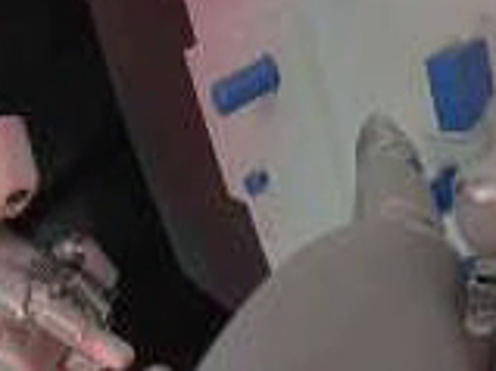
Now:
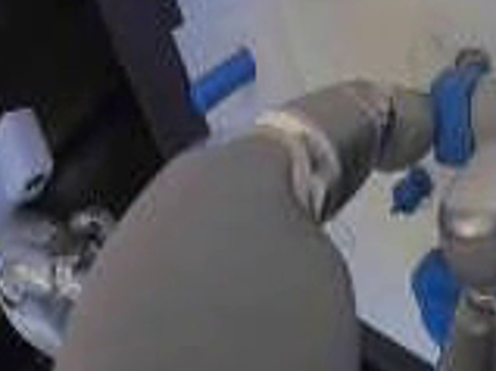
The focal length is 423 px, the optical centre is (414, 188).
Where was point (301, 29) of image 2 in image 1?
[333, 30]
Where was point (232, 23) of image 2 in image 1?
[257, 29]
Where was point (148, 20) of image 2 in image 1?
[156, 46]
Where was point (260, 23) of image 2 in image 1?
[289, 27]
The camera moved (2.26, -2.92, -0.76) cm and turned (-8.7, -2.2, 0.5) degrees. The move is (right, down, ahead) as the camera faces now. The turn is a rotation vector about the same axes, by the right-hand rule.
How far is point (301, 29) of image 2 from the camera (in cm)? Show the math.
In image 1: (333, 30)
Lens distortion: too large to triangulate
Estimated depth: about 19.8 cm
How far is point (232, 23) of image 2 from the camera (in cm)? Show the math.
In image 1: (257, 29)
Lens distortion: too large to triangulate
Estimated depth: about 23.6 cm
